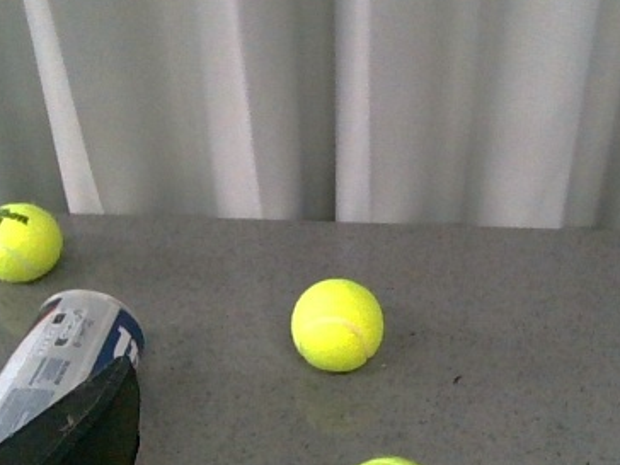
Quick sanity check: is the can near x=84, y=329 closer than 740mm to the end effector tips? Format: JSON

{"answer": true}

